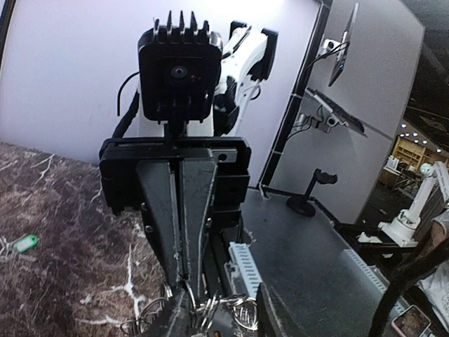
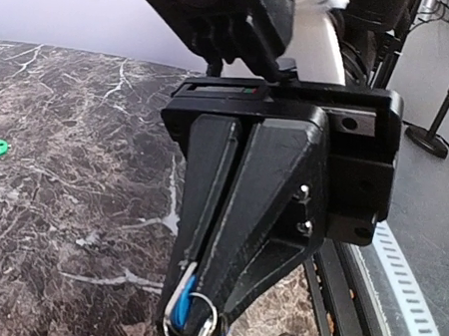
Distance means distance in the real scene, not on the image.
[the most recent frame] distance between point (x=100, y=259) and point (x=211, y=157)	14.3 cm.
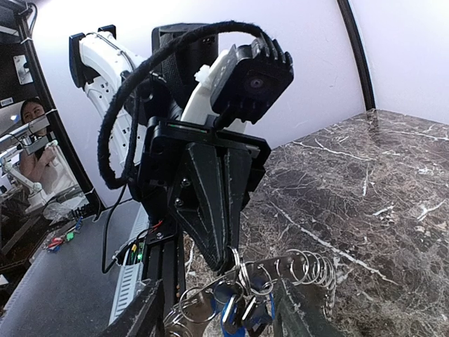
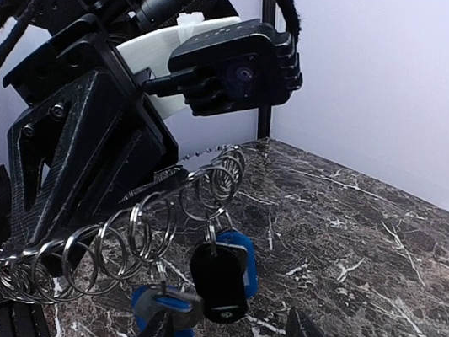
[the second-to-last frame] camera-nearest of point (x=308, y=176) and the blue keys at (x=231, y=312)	The blue keys at (x=231, y=312).
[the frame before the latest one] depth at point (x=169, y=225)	47.8 cm.
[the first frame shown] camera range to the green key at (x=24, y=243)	29.0 cm.
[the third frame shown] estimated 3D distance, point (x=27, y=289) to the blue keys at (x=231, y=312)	59.3 cm.
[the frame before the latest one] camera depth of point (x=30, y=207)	99.4 cm.
